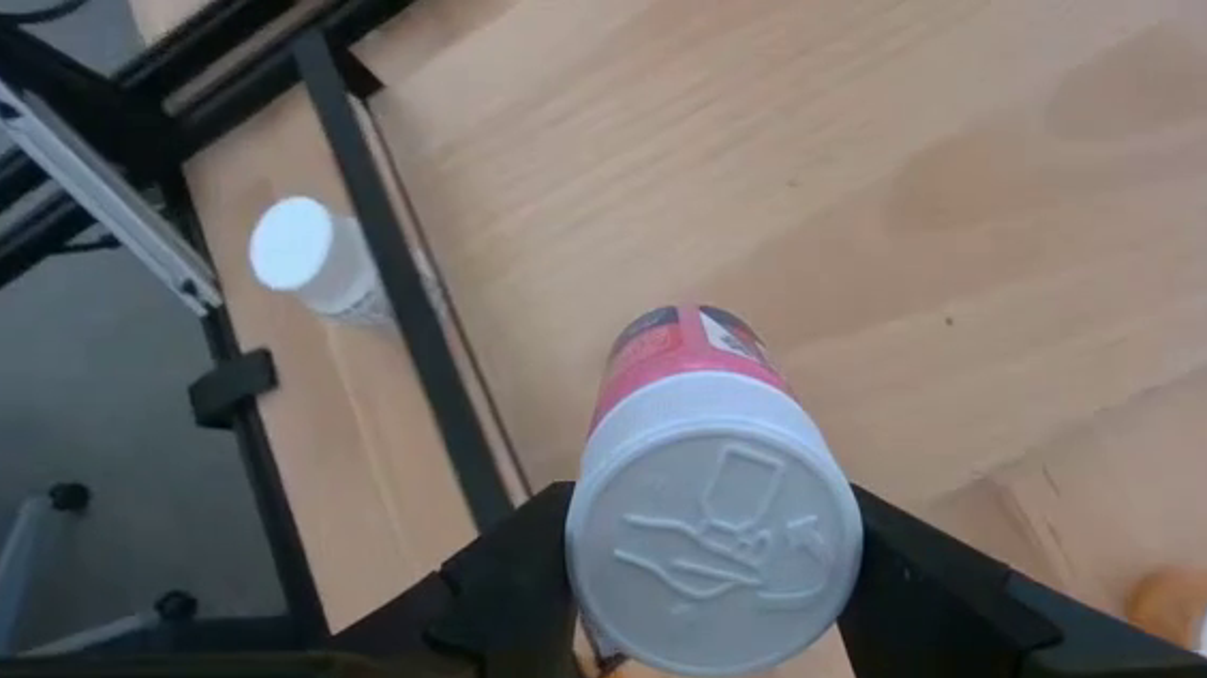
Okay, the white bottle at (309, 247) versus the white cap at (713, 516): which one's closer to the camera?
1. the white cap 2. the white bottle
1.
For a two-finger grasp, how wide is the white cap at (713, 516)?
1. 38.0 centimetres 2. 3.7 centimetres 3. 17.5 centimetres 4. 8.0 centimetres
2.
